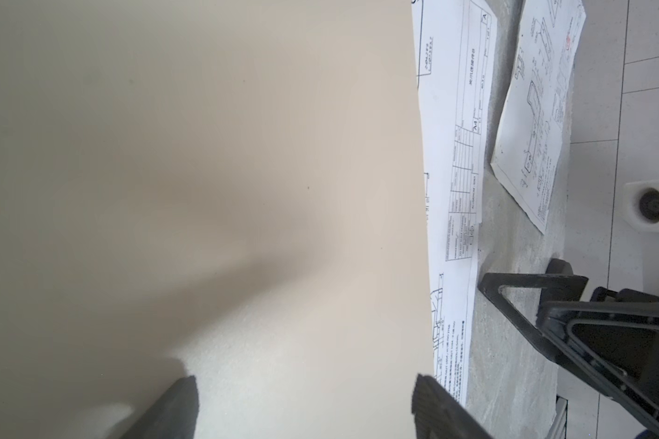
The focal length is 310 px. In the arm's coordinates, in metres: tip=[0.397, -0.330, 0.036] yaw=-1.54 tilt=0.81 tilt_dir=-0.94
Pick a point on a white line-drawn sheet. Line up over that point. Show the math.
White line-drawn sheet: pixel (530, 127)
Spot straight below the gripper: (261, 362)
Gap right in the picture ≈ 0.324 m
Gap up in the picture ≈ 0.121 m
Picture right, in the arm's axes = (cos(yaw), sin(yaw)) = (cos(-1.54), sin(-1.54)) = (0.031, -1.000)
Picture up, in the arm's axes = (-sin(yaw), cos(yaw)) = (1.000, 0.031)
Move = gap right × picture right + gap up × picture up = 0.324 × (0.031, -1.000) + 0.121 × (1.000, 0.031) = (0.131, -0.320) m
New position = tip + move = (0.397, -0.330) + (0.131, -0.320) = (0.528, -0.650) m
Distance to move = √(0.131² + (-0.320)²) = 0.346 m
Lined up before the move (within 0.02 m)? 0.346 ≥ 0.02, so no
